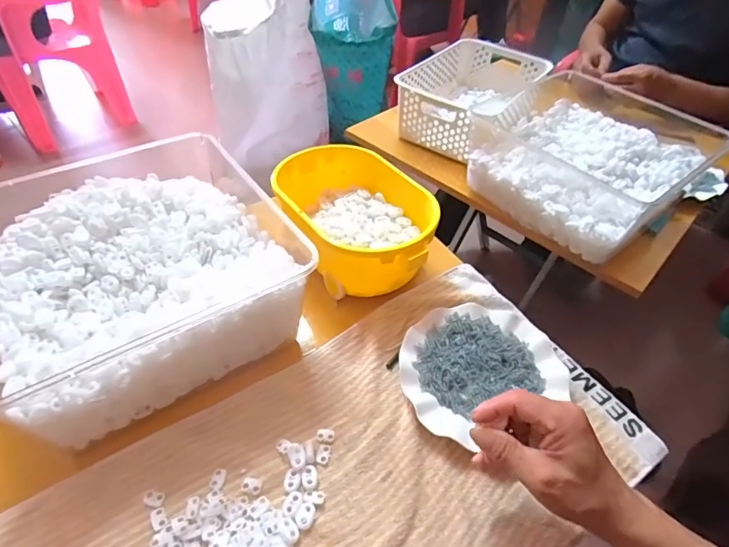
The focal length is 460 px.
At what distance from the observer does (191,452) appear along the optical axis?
0.449 m

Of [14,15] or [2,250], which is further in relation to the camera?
[14,15]

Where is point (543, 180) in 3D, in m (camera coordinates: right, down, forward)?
(0.273, -0.143, 0.696)

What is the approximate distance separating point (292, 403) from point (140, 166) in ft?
5.201

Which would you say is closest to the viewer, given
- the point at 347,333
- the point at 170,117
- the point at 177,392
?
the point at 177,392

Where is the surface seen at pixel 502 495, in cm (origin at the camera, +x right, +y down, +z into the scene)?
(12.9, 20.9, 42.9)

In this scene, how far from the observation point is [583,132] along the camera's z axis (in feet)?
2.594

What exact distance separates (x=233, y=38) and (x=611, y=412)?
1.138 meters

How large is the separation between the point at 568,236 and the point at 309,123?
1037 millimetres

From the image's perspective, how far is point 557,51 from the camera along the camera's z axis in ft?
5.635

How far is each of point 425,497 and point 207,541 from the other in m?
0.198

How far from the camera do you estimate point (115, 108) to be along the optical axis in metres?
1.876

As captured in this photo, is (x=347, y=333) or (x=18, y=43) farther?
(x=18, y=43)

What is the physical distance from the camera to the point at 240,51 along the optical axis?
116.1cm

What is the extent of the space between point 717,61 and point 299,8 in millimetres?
1038

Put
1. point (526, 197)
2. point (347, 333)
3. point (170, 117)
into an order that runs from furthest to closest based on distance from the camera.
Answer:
point (170, 117), point (526, 197), point (347, 333)

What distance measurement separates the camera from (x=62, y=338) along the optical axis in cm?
43.4

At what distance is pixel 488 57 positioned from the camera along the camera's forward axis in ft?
3.214

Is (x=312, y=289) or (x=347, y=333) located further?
(x=312, y=289)

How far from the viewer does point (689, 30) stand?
41.50 inches

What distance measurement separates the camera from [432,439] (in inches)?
18.25

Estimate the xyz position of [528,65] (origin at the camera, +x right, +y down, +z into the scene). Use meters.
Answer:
(0.348, -0.443, 0.971)

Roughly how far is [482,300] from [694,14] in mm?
957
